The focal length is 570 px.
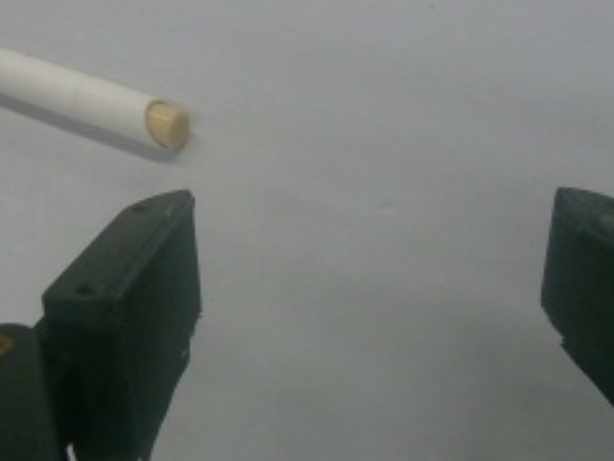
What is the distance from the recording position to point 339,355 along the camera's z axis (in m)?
0.125

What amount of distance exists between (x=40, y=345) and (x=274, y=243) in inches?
2.92

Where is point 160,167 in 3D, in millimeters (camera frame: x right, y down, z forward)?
(-39, -16, 151)

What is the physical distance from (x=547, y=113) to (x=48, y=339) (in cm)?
12.8

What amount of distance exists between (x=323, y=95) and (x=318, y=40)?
0.066 feet

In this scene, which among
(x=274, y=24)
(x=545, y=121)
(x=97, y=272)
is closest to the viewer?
(x=97, y=272)

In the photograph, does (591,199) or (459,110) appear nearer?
(591,199)

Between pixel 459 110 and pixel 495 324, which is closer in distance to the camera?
pixel 495 324

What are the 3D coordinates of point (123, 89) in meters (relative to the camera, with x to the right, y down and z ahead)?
(-0.048, -0.037, 0.150)

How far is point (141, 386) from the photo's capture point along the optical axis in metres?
0.074

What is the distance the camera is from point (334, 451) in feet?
0.382

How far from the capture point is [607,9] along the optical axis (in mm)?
157

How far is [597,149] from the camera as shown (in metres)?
0.139

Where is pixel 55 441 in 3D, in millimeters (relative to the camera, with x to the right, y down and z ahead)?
(-24, 20, 55)

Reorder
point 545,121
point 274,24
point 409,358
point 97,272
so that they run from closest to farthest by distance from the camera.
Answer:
point 97,272 < point 409,358 < point 545,121 < point 274,24

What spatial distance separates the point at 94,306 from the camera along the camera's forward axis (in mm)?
68

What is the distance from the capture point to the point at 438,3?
0.165m

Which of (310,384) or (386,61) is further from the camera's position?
(386,61)

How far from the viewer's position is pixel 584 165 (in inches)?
5.41

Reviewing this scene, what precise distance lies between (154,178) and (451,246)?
7.8 centimetres

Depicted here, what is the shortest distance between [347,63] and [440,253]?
6.3cm

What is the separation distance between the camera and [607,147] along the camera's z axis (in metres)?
0.139

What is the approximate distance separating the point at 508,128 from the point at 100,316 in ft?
0.374
